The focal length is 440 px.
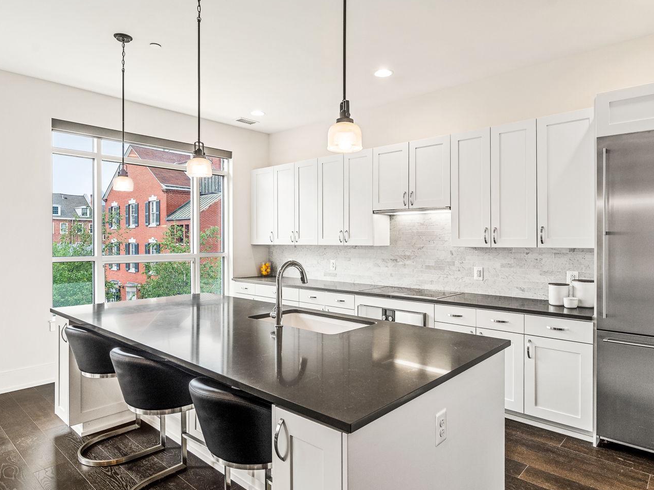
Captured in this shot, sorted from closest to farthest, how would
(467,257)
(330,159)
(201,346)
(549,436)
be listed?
(201,346)
(549,436)
(467,257)
(330,159)

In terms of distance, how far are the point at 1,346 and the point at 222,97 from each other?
10.1 feet

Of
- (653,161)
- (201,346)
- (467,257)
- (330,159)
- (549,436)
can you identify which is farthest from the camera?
(330,159)

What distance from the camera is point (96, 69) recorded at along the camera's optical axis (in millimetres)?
3913

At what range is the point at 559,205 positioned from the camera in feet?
10.5

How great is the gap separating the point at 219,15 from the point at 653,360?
11.3 ft

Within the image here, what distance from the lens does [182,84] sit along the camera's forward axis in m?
4.25

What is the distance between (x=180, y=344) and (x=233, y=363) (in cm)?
42

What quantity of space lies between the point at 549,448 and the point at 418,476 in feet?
5.89

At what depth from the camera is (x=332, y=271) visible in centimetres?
542

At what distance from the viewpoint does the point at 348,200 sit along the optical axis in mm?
4735

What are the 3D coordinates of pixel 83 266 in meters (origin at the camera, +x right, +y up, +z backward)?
(-2.47, -0.22, -4.63)

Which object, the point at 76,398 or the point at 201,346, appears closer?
the point at 201,346

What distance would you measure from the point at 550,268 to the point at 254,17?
116 inches

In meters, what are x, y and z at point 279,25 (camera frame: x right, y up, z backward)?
(-0.32, 1.53, -3.04)

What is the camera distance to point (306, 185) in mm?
5233

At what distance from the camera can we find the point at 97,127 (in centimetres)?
460

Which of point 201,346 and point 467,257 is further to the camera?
point 467,257

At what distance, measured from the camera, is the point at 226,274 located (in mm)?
5914

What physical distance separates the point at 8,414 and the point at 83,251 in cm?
166

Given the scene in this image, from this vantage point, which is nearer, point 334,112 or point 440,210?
point 440,210

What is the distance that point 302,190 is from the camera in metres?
5.30

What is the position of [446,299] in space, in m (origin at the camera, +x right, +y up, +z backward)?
(1.00, -0.45, -3.64)
